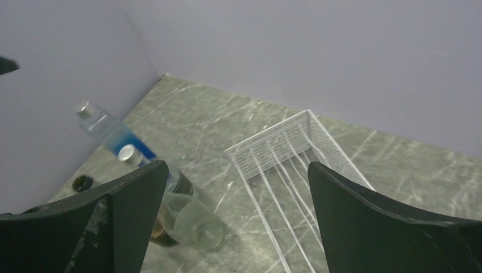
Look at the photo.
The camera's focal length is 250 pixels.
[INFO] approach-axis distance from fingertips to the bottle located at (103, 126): 23.8 cm
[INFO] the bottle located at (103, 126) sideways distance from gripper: left 27.3 cm
